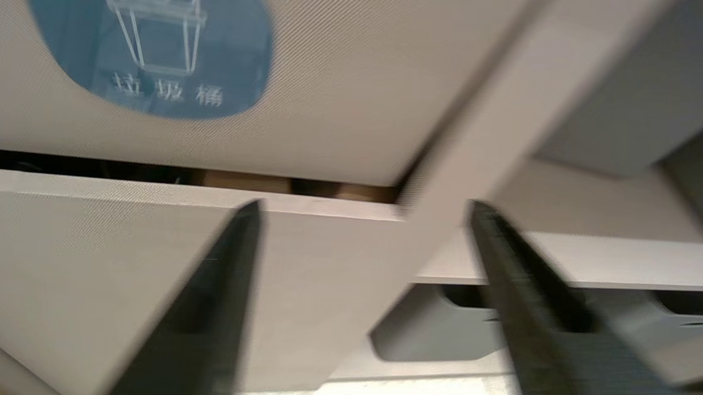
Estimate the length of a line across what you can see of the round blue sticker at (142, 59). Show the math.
Physical size ≈ 9.7 cm
Opposite edges: (55, 59), (271, 59)
Size in pixels = 271 - 55 = 216 px
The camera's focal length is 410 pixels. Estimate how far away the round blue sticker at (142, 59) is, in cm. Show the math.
Distance from the camera = focal length × physical size / size in pixels = 410 × 9.7 / 216 = 18.4 cm
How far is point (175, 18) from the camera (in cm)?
17.2
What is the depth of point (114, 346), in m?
0.43
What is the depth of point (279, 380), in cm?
62.1
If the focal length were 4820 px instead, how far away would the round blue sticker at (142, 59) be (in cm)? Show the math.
Distance from the camera = focal length × physical size / size in pixels = 4820 × 9.7 / 216 = 216.5 cm
